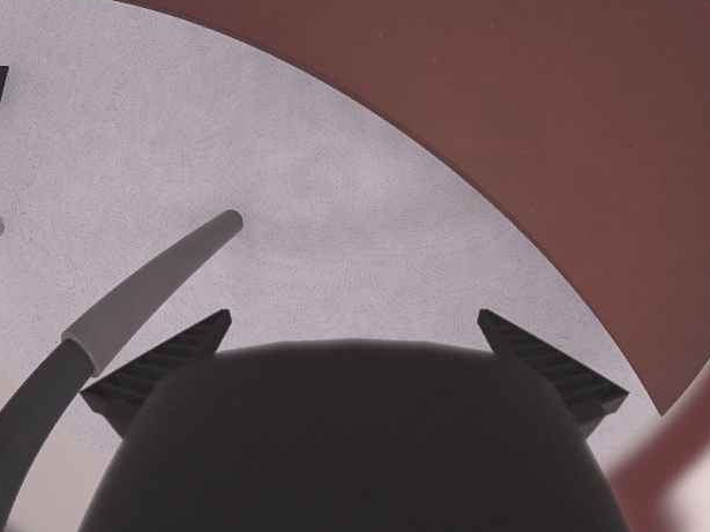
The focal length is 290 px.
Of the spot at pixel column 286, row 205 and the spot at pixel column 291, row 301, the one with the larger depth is the spot at pixel column 291, row 301.
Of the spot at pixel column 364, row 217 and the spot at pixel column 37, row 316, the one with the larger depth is the spot at pixel column 37, row 316.
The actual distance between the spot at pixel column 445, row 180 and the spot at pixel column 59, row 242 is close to 1823 millimeters.
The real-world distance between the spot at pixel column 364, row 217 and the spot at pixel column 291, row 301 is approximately 414 millimeters.
